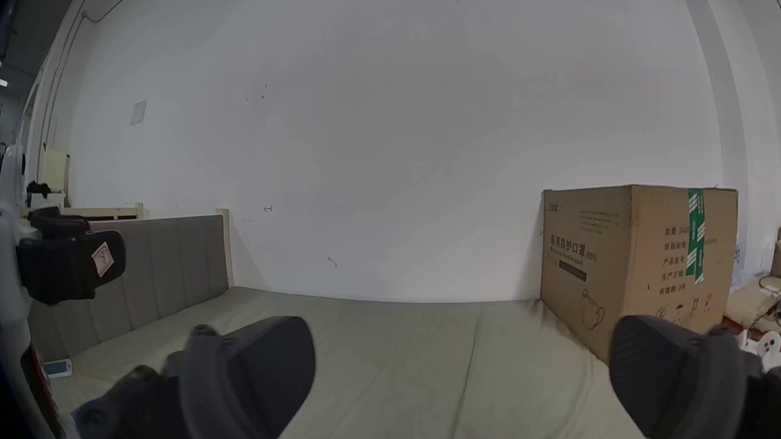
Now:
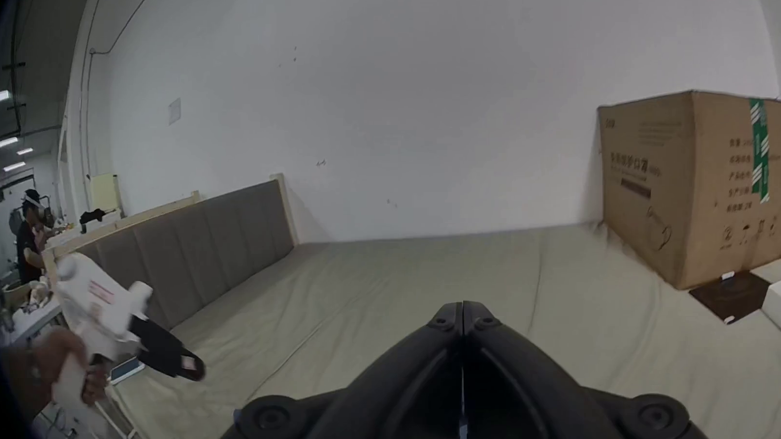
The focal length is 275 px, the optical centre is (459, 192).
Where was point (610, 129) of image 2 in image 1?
[553, 213]
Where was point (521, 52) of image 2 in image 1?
[477, 132]
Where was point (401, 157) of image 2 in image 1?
[347, 217]
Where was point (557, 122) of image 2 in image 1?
[502, 202]
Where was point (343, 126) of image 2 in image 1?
[295, 176]
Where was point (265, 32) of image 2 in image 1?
[240, 61]
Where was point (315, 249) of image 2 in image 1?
[249, 295]
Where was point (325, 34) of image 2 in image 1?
[295, 80]
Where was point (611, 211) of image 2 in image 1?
[548, 290]
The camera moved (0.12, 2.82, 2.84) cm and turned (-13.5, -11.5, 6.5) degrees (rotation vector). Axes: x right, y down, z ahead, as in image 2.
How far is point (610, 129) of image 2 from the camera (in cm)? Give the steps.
Same point in image 1: (553, 213)
Lens distortion: too large to triangulate
Depth by eye ≈ 93.9 cm
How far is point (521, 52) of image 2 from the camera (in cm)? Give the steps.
Same point in image 1: (477, 132)
Lens distortion: too large to triangulate
Depth by eye ≈ 101.7 cm
